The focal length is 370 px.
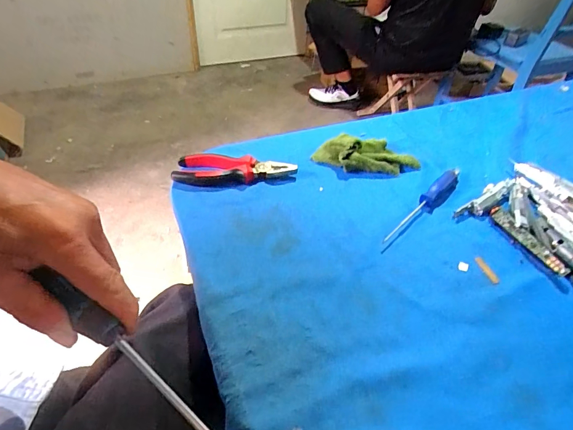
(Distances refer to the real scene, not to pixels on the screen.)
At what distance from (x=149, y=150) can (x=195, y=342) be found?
4.837 ft

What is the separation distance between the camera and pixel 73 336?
9.33 inches

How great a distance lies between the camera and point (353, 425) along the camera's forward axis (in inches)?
11.09

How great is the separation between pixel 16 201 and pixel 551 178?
0.570 meters

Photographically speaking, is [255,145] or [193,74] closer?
[255,145]

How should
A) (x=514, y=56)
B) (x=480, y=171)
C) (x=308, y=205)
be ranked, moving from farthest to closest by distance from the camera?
(x=514, y=56)
(x=480, y=171)
(x=308, y=205)

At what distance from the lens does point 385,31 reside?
1.552m

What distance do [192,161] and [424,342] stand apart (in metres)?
0.357

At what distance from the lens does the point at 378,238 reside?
42.6 centimetres

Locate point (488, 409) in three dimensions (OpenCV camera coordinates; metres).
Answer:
(0.162, 0.156, 0.295)

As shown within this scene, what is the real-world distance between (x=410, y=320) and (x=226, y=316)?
0.174 m

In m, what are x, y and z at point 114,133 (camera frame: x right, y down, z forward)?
(-0.806, -0.379, 1.725)

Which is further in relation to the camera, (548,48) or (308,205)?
(548,48)

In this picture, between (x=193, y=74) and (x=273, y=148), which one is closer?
(x=273, y=148)

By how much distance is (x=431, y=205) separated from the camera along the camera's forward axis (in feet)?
1.551

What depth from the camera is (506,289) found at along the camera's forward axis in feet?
1.261

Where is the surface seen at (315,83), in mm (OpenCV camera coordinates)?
(171, -770, 2158)

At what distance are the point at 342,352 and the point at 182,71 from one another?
2.295 metres

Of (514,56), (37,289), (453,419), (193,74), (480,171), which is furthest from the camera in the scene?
(193,74)

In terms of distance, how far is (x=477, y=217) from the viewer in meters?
0.459

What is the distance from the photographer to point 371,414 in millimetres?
288

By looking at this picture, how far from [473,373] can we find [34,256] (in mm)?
342

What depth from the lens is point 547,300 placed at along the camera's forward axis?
0.376m
